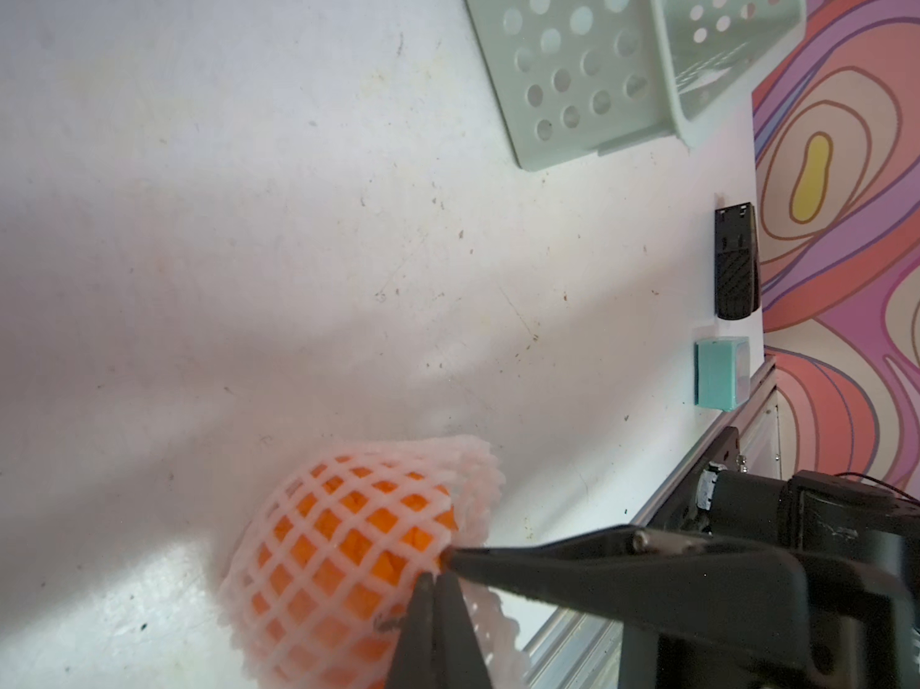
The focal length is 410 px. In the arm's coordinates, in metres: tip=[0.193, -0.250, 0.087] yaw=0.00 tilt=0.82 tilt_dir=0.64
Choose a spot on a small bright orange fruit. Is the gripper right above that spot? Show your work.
Small bright orange fruit: at (362, 555)
Where the gripper would land: (402, 576)
Error right in the picture ≈ -0.007 m
Error up in the picture ≈ 0.004 m
Picture right, in the arm's axes = (cos(yaw), sin(yaw)) = (cos(0.00), sin(0.00)) = (1.000, 0.000)
Picture up, in the arm's axes = (-sin(yaw), cos(yaw)) = (0.000, 1.000)
Move = error right · picture right + error up · picture up = -0.007 · (1.000, 0.000) + 0.004 · (0.000, 1.000) = (-0.007, 0.004) m
Goal = tip + move = (0.193, -0.250) + (-0.007, 0.004) = (0.186, -0.246) m
Distance to move = √((-0.007)² + 0.004²) = 0.008 m
Lined up (within 0.02 m)? 0.008 < 0.02, so yes
